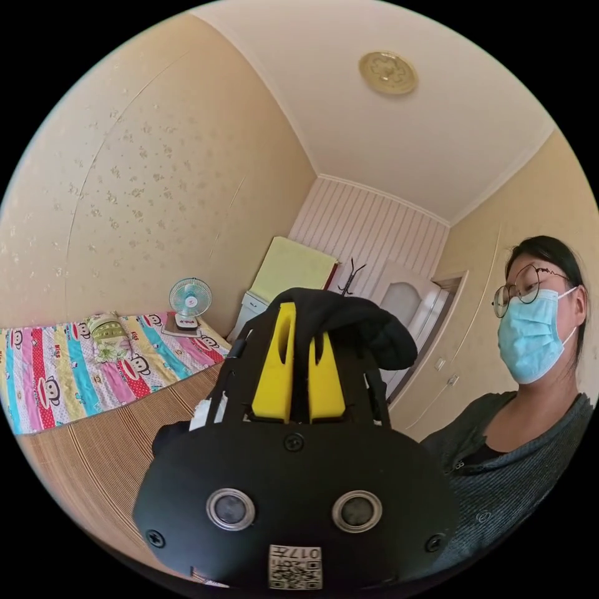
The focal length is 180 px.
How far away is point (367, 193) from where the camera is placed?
8.117 ft

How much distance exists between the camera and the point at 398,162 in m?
1.55

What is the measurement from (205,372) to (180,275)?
3.243ft

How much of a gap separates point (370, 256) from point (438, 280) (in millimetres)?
1107

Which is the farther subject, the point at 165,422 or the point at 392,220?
the point at 392,220

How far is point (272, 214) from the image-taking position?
7.443ft

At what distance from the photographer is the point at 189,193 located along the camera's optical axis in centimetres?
114.0

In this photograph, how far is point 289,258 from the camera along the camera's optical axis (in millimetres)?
2518

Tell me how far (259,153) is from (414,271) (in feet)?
8.76

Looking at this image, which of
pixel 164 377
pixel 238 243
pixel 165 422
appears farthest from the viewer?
pixel 238 243

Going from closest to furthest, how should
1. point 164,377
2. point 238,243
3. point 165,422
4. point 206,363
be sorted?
point 165,422
point 164,377
point 206,363
point 238,243

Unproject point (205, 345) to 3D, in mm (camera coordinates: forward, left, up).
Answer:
(1394, 852, -358)

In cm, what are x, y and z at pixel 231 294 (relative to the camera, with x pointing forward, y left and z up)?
(234.1, 99.0, 14.9)

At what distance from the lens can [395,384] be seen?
2370 mm

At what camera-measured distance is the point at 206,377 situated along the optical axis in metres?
1.08

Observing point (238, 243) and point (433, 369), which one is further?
point (238, 243)

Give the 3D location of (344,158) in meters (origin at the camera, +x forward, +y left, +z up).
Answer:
(1.939, -0.610, 2.085)

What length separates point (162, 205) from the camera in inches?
38.73

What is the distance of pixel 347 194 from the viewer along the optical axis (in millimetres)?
2563

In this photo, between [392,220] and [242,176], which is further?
[392,220]

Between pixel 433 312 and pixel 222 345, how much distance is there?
9.651 feet

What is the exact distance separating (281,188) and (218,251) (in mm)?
1242

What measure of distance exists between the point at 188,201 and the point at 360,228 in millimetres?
2390
